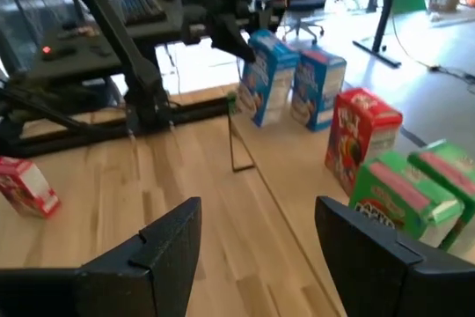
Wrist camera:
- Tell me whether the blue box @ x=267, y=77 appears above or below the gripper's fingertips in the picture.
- The blue box @ x=267, y=77 appears above the gripper's fingertips in the picture.
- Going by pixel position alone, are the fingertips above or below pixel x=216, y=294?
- The fingertips appear above pixel x=216, y=294 in the picture.
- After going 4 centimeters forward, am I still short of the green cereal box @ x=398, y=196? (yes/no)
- yes
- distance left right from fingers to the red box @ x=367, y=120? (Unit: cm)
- Best guess: 13.5 centimeters to the right.
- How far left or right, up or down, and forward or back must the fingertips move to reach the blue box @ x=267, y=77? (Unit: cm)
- To get to the blue box @ x=267, y=77: 3.5 centimeters to the right, 2.1 centimeters up and 31.9 centimeters forward.
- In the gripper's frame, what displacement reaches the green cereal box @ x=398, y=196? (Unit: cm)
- The hand-frame displacement from the fingertips to the green cereal box @ x=398, y=196 is 12.2 centimeters to the right, 5.4 centimeters down and 10.9 centimeters forward.
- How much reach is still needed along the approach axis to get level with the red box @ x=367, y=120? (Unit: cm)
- 21.3 centimeters forward.
